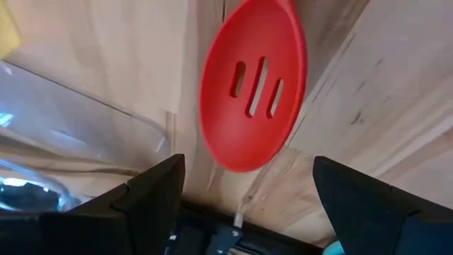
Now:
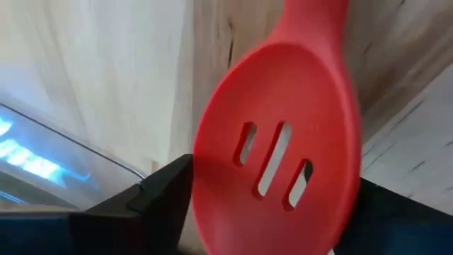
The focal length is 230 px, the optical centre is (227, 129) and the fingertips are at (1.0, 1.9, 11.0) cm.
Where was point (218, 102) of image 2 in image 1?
[218, 46]
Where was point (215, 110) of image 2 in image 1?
[216, 52]
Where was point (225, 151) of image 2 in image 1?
[224, 86]
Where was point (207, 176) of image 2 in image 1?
[211, 107]
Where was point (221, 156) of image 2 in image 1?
[221, 91]
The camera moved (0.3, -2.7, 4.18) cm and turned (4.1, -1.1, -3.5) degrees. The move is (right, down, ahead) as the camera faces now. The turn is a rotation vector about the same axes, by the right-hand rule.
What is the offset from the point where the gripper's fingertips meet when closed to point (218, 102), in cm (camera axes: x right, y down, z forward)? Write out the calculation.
Same point in image 1: (218, 46)
Lens distortion: small
Without the rotation = (218, 46) rotated by (-4.1, 1.1, 3.5) degrees = (227, 64)
Parallax in y = 64 - 102 = -38 px
Pixels from centre = 64 - 129 = -65 px
Depth = (focal length * move down - pixels from centre * move ahead) / parallax = (230 * (-2.7) - (-65) * 4.18) / (-38) = (-621 - (-271.7)) / (-38) = -349.3 / (-38) = 9.2 cm
Right of the camera = (x - centre x) * depth / focal length = (218 - 227) * 9.2 / 230 = -0.4 cm
Down from the camera = (y - centre y) * depth / focal length = (102 - 129) * 9.2 / 230 = -1.1 cm
From the fingertips = (right, down, depth) - fingertips = (-0.4, -1.1, 9.2) - (1.0, 1.9, 11.0) = (-1.4, -3.0, -1.8) cm
If I closed now, would that point be between the fingertips? no
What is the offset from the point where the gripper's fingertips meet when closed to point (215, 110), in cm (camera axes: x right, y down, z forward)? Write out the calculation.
Same point in image 1: (216, 52)
Lens distortion: small
Without the rotation = (216, 52) rotated by (-4.1, 1.1, 3.5) degrees = (225, 70)
Parallax in y = 70 - 110 = -40 px
Pixels from centre = 70 - 129 = -59 px
Depth = (focal length * move down - pixels from centre * move ahead) / parallax = (230 * (-2.7) - (-59) * 4.18) / (-40) = (-621 - (-246.62)) / (-40) = -374.38 / (-40) = 9.4 cm
Right of the camera = (x - centre x) * depth / focal length = (215 - 227) * 9.4 / 230 = -0.5 cm
Down from the camera = (y - centre y) * depth / focal length = (110 - 129) * 9.4 / 230 = -0.8 cm
From the fingertips = (right, down, depth) - fingertips = (-0.5, -0.8, 9.4) - (1.0, 1.9, 11.0) = (-1.5, -2.7, -1.6) cm
If I closed now, would that point be between the fingertips? no
